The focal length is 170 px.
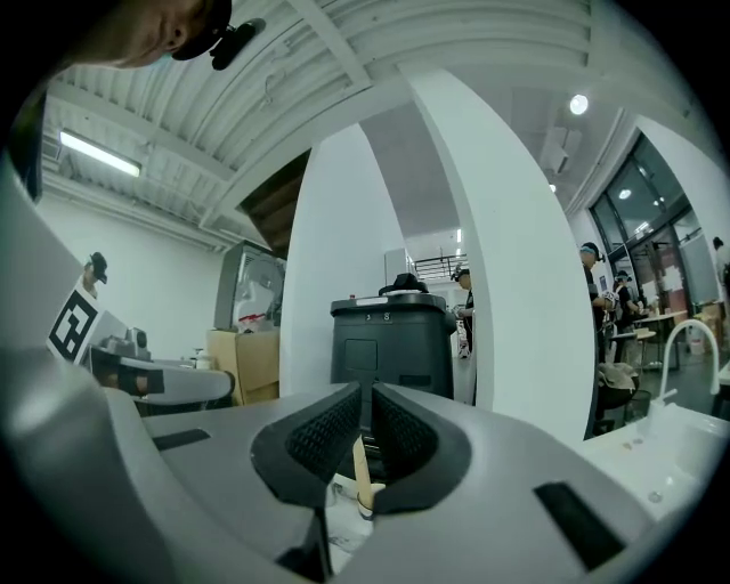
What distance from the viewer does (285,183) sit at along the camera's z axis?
154.0cm

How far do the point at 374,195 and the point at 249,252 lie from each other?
5.348 feet

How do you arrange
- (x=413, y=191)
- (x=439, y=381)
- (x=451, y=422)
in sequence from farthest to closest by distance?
(x=413, y=191)
(x=439, y=381)
(x=451, y=422)

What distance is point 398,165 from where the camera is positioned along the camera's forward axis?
11.229 feet

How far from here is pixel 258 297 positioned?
1441mm

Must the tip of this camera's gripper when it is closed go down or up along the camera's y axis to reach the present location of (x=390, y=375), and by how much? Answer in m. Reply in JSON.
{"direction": "down", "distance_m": 0.251}

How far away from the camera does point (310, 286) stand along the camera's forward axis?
90.7 centimetres

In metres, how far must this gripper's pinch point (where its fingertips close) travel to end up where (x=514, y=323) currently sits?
0.286

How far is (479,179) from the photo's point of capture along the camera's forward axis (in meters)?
0.299

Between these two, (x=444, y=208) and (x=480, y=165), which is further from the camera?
(x=444, y=208)

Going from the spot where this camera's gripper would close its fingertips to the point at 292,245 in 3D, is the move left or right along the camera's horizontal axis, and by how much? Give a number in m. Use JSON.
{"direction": "left", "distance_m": 0.397}

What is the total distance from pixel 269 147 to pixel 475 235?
170.4cm

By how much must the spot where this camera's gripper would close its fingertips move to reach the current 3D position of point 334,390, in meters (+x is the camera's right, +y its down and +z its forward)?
(-0.012, 0.005, -0.010)

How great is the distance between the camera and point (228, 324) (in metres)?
1.206

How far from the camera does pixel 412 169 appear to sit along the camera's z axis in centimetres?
349.1

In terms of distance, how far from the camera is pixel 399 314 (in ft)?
2.154

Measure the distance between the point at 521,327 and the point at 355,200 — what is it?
5.374 ft

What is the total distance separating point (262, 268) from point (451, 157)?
5.531 ft

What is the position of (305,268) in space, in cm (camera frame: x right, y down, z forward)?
(-32.3, -14.2, 88.4)

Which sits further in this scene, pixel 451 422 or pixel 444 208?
pixel 444 208

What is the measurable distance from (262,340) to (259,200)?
1850 millimetres

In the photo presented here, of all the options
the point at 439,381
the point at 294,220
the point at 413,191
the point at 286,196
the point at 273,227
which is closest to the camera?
the point at 439,381

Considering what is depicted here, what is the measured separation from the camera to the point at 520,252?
0.245 meters

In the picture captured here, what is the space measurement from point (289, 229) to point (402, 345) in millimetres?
2102

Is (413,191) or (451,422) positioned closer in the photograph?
(451,422)

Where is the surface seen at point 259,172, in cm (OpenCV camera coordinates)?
(-101.7, -117.3, 128.9)

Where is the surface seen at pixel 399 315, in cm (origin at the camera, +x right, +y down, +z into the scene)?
(13.1, 7.8, 65.6)
